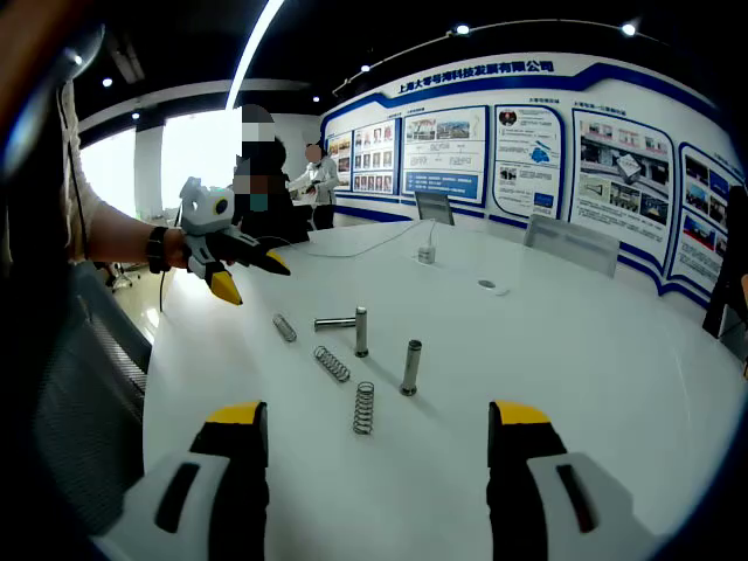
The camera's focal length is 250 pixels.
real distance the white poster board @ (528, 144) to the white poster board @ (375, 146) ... 2154 mm
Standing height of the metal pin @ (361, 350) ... 56 mm
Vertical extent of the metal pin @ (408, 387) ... 56 mm
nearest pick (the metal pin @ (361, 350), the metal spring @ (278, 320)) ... the metal pin
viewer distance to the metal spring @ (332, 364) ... 245 mm
